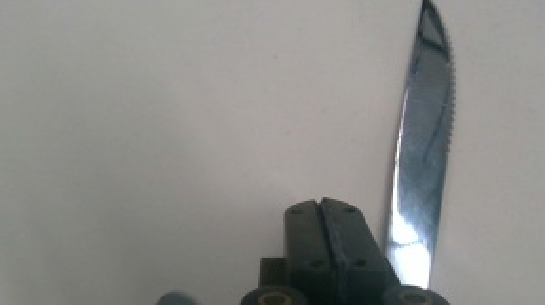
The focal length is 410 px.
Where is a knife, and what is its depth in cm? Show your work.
Position in the image: (422, 161)
Edges: (398, 139), (449, 146)
Size in pixels = √((449 - 398)² + (146 - 139)²) = 51 px
Actual size ≈ 1.5 cm
Depth = focal length × actual size / size in pixels = 410 × 1.5 / 51 = 12.1 cm
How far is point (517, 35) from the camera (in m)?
0.128
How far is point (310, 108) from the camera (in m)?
0.130
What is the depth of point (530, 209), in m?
0.119
